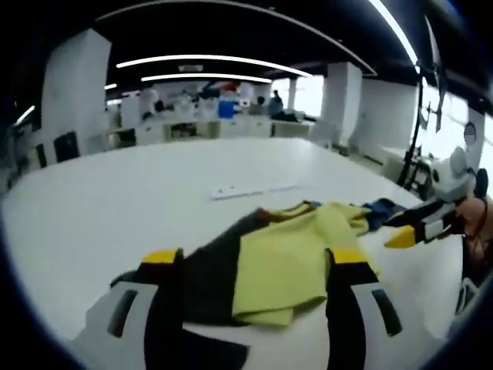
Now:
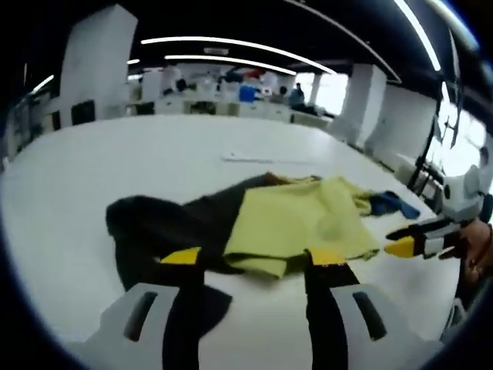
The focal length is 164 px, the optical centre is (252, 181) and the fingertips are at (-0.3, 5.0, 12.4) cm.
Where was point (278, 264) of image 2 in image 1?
[285, 313]
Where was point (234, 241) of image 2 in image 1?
[239, 300]
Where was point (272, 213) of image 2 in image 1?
[270, 260]
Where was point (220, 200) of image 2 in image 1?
[216, 250]
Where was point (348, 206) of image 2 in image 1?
[345, 231]
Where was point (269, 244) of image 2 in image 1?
[274, 295]
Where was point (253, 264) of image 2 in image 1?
[261, 317]
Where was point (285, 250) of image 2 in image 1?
[290, 298]
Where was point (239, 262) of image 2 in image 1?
[248, 317]
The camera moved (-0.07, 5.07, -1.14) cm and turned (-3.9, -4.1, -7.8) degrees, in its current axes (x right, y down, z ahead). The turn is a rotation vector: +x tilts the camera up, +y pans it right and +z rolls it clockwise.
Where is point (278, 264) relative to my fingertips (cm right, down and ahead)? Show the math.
Match in image 1: (285, 313)
Lens distortion: too large to triangulate
Estimated depth ≈ 14.6 cm
Right of the camera ≈ 2.6 cm
Down from the camera ≈ 8.2 cm
Offset = (right, down, depth) - fingertips = (2.6, 8.2, 14.6) - (-0.3, 5.0, 12.4) = (2.9, 3.2, 2.2) cm
Between the fingers? no
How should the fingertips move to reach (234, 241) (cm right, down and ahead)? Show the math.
Match in image 1: (239, 300)
Lens distortion: too large to triangulate
Estimated depth ≈ 16.0 cm
Right of the camera ≈ -1.9 cm
Down from the camera ≈ 6.2 cm
Offset = (right, down, depth) - fingertips = (-1.9, 6.2, 16.0) - (-0.3, 5.0, 12.4) = (-1.6, 1.2, 3.6) cm
Between the fingers? no
